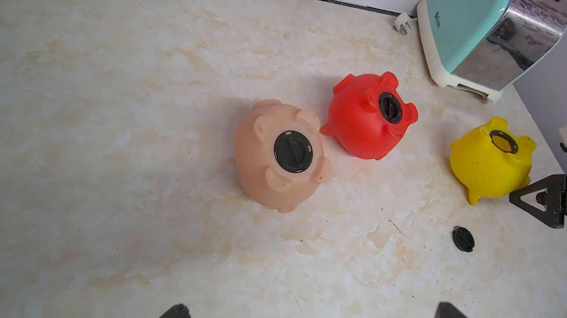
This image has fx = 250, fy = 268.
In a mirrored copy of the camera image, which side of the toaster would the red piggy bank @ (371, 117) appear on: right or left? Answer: Right.
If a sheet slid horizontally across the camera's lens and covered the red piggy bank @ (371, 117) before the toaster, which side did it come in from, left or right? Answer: Left.
